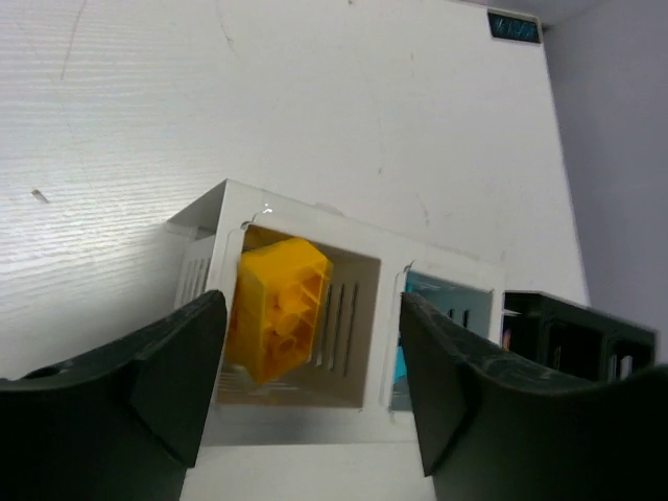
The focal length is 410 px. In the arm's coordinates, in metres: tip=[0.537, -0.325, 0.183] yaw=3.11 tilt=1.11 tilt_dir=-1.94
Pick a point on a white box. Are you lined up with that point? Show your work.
White box: at (332, 401)
Going straight down, the gripper lands at: (289, 300)
Gap right in the picture ≈ 0.040 m
Gap up in the picture ≈ -0.049 m
Picture right, in the arm's axes = (cos(yaw), sin(yaw)) = (cos(3.11), sin(3.11)) = (-1.000, 0.032)
Picture up, in the arm's axes = (-sin(yaw), cos(yaw)) = (-0.032, -1.000)
Move = gap right × picture right + gap up × picture up = 0.040 × (-1.000, 0.032) + (-0.049) × (-0.032, -1.000) = (-0.038, 0.050) m
Target = tip + move = (0.537, -0.325) + (-0.038, 0.050) = (0.499, -0.275) m
Distance to move = √((-0.038)² + 0.050²) = 0.063 m
Lined up (within 0.02 m)? 0.063 ≥ 0.02, so no
